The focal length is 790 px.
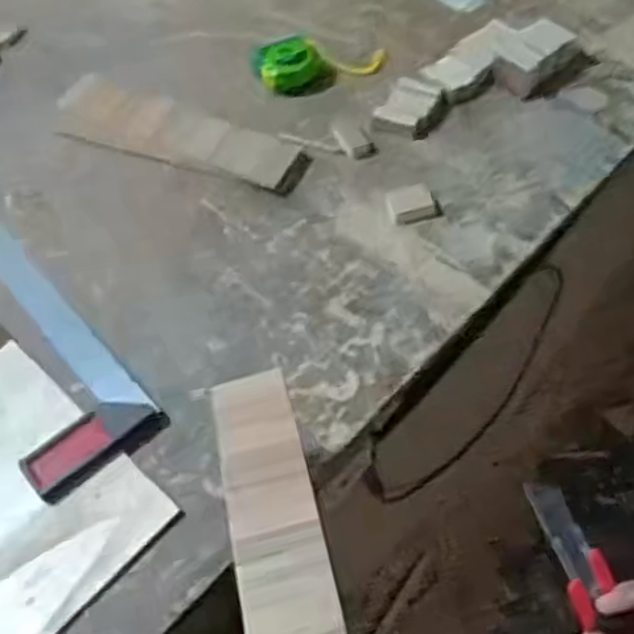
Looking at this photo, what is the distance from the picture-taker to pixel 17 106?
3.221 feet

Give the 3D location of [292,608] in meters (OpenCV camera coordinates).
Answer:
(-0.016, 0.189, 0.518)

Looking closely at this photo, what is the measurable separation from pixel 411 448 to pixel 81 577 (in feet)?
3.17

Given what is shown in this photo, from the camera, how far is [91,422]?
2.330ft

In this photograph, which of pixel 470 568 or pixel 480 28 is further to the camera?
pixel 470 568

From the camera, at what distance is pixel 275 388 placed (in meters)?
0.61

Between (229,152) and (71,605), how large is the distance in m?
0.49

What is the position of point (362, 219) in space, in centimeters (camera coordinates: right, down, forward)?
(4.8, -10.4, 84.0)

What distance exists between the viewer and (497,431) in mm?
1614

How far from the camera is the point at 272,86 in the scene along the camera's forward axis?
3.081 feet

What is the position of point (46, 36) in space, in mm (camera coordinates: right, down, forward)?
(-350, -364, 995)

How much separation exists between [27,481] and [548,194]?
0.60 metres

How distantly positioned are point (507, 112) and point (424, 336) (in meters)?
0.33

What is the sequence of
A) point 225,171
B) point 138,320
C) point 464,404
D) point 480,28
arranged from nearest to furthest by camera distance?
point 138,320 → point 225,171 → point 480,28 → point 464,404

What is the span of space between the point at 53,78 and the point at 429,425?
36.89 inches

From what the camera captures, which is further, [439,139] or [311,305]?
[439,139]

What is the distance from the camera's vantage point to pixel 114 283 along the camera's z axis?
79.3 centimetres

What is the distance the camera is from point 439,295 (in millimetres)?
785

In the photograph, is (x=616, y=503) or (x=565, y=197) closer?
(x=565, y=197)

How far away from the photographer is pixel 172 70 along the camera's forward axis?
1.05 metres

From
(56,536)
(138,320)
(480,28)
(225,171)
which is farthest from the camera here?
(480,28)

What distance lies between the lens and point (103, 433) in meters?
0.71

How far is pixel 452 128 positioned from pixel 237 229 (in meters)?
0.28
